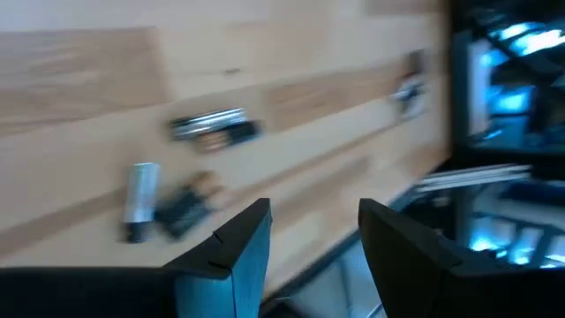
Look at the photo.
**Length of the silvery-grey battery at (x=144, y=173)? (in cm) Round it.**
5 centimetres

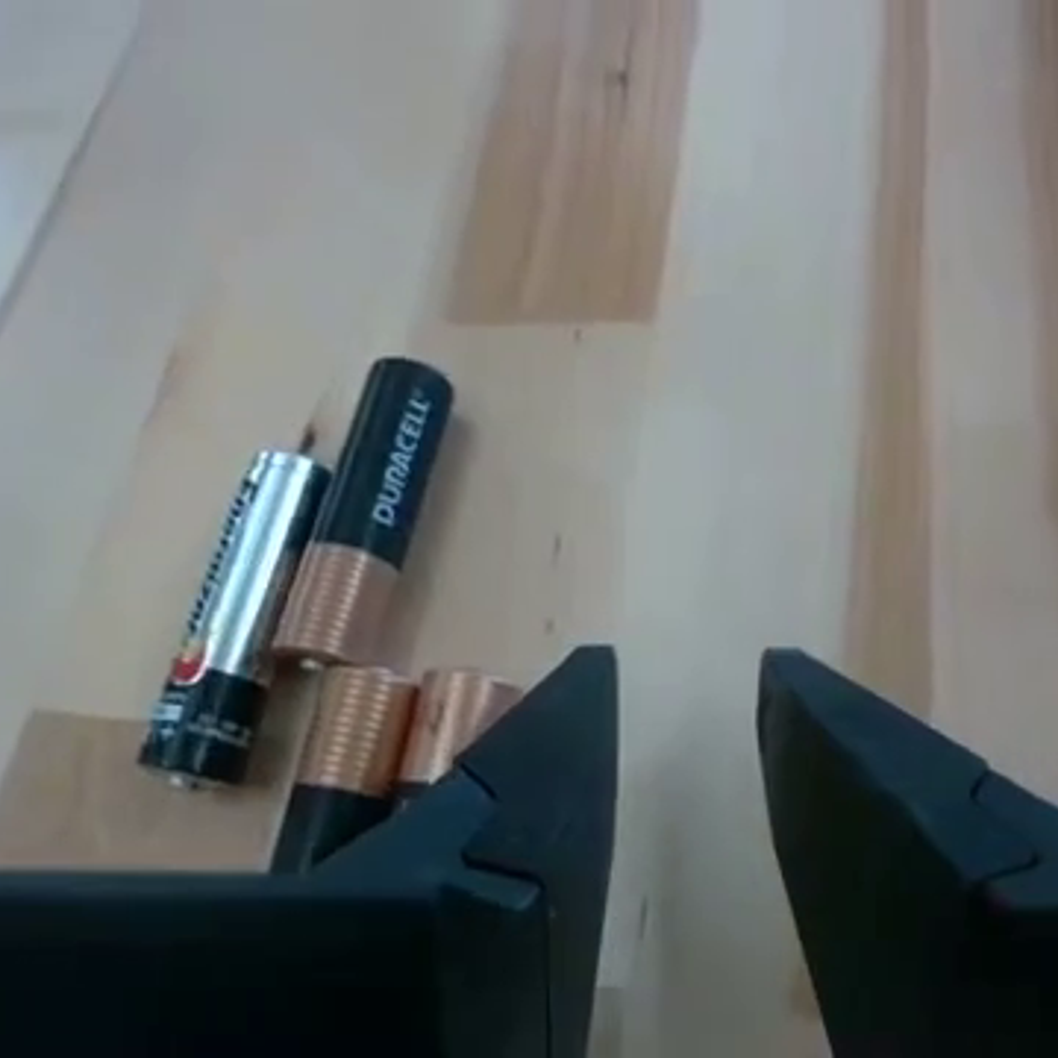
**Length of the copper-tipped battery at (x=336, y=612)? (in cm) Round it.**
5 centimetres

